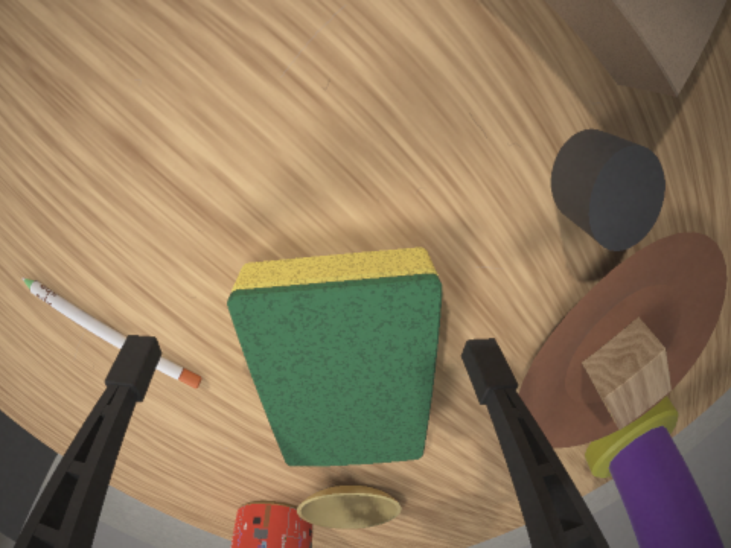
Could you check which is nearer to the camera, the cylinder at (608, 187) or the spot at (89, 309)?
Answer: The cylinder at (608, 187)
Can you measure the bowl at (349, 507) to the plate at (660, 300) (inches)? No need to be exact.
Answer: 10 inches
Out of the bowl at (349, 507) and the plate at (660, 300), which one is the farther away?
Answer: The bowl
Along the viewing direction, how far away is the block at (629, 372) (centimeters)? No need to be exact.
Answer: 15 centimeters
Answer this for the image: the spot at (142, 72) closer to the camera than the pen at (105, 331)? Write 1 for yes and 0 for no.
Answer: 1
